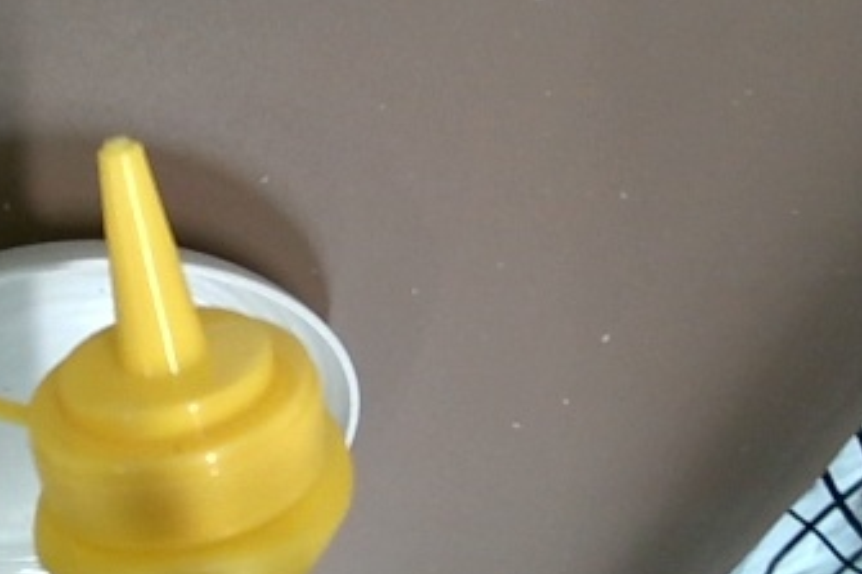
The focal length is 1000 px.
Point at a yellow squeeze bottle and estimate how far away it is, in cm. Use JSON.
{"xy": [189, 446], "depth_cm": 12.5}
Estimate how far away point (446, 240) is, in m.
0.343
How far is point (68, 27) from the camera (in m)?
0.245
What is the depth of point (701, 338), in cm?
43.9
